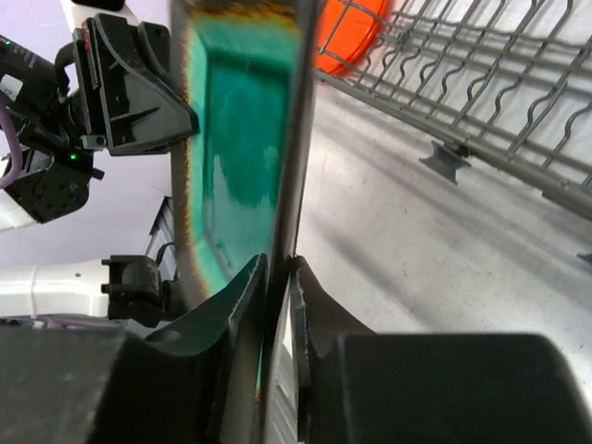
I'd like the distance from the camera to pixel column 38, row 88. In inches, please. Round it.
13 in

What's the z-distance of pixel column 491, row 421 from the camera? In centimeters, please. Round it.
3 cm

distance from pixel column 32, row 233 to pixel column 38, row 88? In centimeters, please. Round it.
55 cm

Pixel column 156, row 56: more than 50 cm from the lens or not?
nope

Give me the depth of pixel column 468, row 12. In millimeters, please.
352 mm

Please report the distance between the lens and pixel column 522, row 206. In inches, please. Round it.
11 in

